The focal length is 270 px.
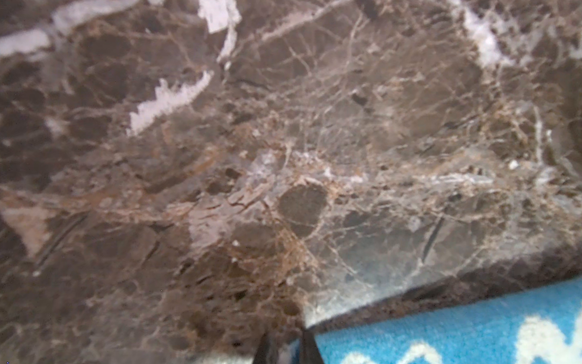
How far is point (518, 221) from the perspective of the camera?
4.03 inches

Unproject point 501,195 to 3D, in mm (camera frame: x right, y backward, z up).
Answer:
(77, -100, -5)

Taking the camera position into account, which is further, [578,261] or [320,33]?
[578,261]

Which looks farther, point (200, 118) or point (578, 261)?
point (578, 261)

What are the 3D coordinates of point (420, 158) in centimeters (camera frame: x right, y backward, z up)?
(4.4, -9.4, 0.7)

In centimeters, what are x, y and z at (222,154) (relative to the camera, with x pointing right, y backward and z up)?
(-2.2, -8.6, 0.8)

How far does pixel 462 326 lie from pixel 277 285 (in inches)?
2.66

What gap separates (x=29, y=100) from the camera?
3.03 inches

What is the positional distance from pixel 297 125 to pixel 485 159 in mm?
68

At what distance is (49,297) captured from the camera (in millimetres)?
84

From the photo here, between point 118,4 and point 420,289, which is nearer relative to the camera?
point 118,4

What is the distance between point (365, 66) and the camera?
3.48 inches

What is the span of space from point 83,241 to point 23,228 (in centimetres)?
1.7

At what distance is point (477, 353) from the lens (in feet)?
0.310

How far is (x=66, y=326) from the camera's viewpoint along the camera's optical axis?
85 millimetres

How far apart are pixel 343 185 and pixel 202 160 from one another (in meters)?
0.047

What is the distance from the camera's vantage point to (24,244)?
8.1 cm

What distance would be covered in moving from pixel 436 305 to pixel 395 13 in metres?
0.097

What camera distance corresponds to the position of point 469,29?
0.299ft

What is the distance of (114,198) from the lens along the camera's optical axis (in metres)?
0.083

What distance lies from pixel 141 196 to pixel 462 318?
4.64 inches
